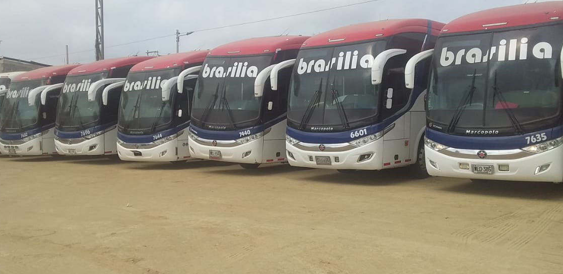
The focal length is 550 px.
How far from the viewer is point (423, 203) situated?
8695mm

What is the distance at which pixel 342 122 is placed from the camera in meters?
10.6

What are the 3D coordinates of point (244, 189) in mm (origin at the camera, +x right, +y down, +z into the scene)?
(-709, 1000, 10573)

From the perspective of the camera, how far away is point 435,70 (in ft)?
31.6

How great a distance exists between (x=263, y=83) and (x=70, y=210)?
500 centimetres

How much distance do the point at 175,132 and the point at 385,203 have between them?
6.92m

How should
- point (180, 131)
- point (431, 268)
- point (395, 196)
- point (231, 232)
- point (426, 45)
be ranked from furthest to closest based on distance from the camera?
1. point (180, 131)
2. point (426, 45)
3. point (395, 196)
4. point (231, 232)
5. point (431, 268)

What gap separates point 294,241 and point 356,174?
6.49 meters

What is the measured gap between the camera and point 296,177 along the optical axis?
12423 millimetres

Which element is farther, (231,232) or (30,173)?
(30,173)

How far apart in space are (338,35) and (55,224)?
6.47 m

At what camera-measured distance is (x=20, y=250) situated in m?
6.20

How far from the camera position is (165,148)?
548 inches

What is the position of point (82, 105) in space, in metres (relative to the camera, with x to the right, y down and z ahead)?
(-5.81, -0.93, 16.07)

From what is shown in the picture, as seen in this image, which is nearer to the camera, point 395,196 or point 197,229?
point 197,229

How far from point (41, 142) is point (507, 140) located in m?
14.0

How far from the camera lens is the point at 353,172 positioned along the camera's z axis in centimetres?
1293

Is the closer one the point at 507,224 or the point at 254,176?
the point at 507,224

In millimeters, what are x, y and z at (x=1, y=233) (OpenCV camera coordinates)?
(-3644, 1249, 7113)

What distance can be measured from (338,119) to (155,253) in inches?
216

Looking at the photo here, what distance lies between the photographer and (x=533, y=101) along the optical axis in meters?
8.60

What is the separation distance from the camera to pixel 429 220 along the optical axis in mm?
7465

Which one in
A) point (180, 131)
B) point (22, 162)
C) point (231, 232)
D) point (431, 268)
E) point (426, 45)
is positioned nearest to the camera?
point (431, 268)
